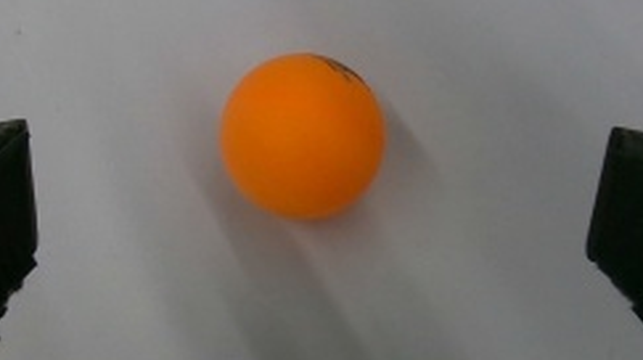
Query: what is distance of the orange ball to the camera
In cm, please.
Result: About 12.5 cm.
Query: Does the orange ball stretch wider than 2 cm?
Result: Yes.
